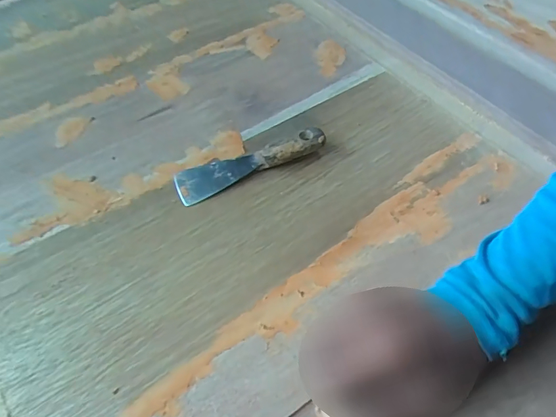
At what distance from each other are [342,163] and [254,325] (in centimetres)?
20.7

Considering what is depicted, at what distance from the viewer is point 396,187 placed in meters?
0.447

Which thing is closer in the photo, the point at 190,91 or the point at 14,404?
the point at 14,404

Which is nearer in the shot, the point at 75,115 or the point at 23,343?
the point at 23,343

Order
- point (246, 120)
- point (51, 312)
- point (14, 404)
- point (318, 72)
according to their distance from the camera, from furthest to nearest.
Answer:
point (318, 72), point (246, 120), point (51, 312), point (14, 404)

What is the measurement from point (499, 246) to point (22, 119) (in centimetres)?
53.2

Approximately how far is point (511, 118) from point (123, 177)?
45.4 centimetres

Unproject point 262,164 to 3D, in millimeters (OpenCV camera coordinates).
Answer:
(-17, -47, 454)

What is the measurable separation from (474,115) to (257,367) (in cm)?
39.1

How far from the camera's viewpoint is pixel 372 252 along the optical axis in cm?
40.2

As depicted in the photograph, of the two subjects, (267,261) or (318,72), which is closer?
(267,261)

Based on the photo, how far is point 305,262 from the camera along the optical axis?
39.6 centimetres

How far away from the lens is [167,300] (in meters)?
0.375

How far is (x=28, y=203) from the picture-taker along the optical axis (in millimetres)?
436

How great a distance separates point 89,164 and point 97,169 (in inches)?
0.48

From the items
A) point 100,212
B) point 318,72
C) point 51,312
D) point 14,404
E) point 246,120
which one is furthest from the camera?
point 318,72

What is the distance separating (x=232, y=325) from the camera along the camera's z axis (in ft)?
1.183

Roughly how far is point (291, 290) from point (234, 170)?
0.488 feet

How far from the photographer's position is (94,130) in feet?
1.629

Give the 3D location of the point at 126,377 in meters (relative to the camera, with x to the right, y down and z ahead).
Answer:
(-0.121, 0.135, 0.337)

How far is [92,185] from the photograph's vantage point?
451 millimetres

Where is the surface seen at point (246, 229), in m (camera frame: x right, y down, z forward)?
(-0.031, 0.021, 0.416)

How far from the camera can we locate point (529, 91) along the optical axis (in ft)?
1.761
